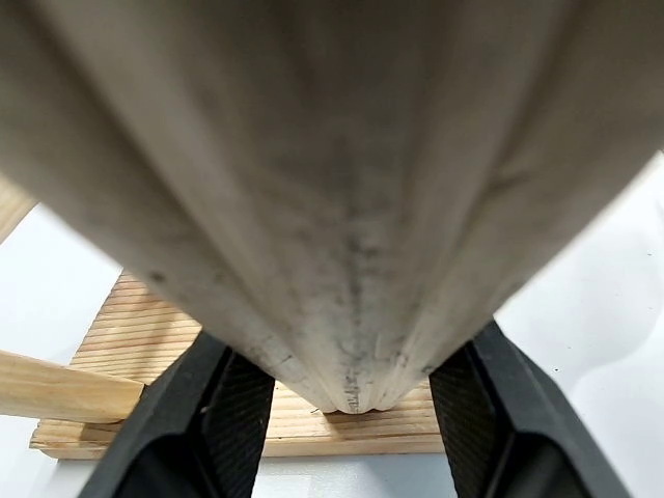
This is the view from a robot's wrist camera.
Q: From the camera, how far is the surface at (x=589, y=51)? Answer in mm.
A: 30 millimeters.
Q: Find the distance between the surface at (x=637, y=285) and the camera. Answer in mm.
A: 192 millimeters.
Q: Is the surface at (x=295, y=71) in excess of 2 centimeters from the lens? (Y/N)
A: Y.
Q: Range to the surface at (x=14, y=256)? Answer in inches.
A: 12.4 inches.
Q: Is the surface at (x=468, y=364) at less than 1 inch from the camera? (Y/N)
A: N.
